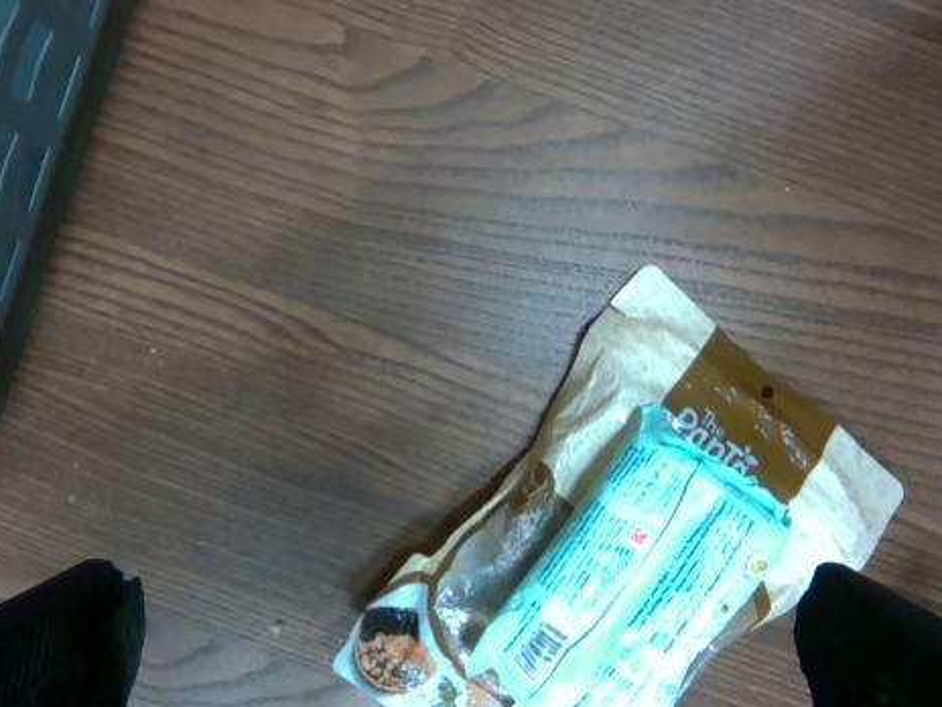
how much further does the gripper need to advance to be level with the bag located at <648, 549>
Answer in a sentence.
=> For the fingertips to be even with the bag located at <648, 549>, the arm must advance 0.126 metres.
Which way is the bag located at <648, 549> from the fingertips, left or right, and how far? Answer in a sentence.
=> Compared with the fingertips, the bag located at <648, 549> sits off to the side by 0.078 metres to the right.
